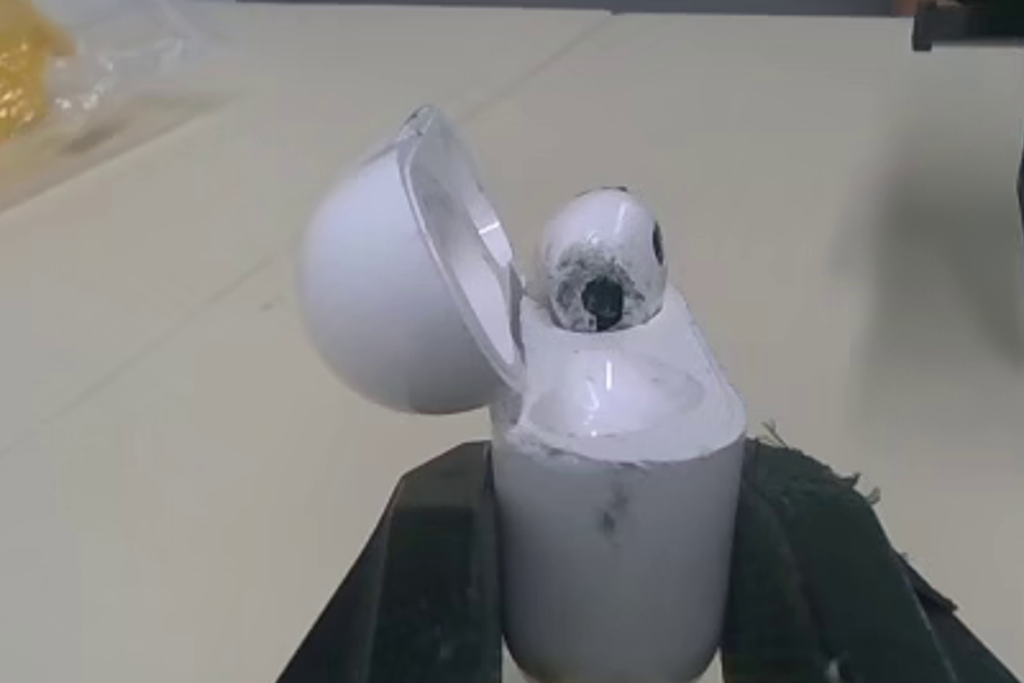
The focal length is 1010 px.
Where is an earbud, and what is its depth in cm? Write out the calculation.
Position in the image: (605, 274)
Opposite edges: (604, 190), (604, 331)
Size in pixels = 331 − 190 = 141 px
Actual size ≈ 1.1 cm
Depth = focal length × actual size ÷ size in pixels = 1010 × 1.1 ÷ 141 = 7.9 cm
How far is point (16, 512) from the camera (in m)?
0.255
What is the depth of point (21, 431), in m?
0.287
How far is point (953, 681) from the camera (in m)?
0.063
